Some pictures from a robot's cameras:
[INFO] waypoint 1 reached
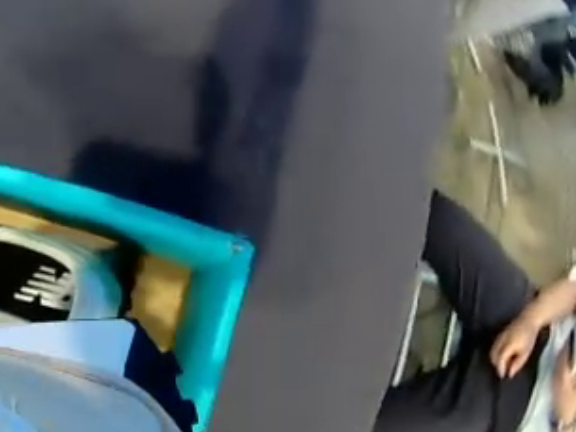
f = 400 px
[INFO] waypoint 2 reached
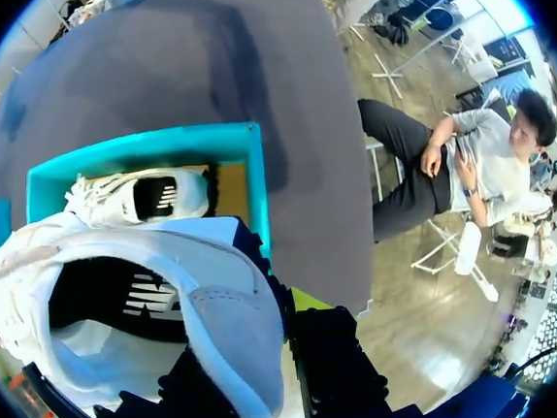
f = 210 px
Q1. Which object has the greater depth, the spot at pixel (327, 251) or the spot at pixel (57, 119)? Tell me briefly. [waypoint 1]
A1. The spot at pixel (327, 251), I'd say.

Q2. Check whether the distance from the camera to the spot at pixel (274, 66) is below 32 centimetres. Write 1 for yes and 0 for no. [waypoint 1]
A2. 0

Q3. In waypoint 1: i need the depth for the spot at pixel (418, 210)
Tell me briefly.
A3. 45.2 centimetres.

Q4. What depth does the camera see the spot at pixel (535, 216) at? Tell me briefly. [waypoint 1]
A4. About 181.9 centimetres from the camera.

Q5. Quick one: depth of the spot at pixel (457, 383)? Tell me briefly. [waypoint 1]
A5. 75.3 centimetres, roughly.

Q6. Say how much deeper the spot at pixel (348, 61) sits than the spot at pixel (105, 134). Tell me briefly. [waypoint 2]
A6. Close to 99.3 centimetres.

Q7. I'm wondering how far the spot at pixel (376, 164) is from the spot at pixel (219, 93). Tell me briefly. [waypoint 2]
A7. approx 120.7 centimetres

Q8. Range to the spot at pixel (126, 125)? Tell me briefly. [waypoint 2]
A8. 28.4 centimetres from the camera.

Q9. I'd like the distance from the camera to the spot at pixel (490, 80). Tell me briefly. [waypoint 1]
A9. Around 182.1 centimetres.

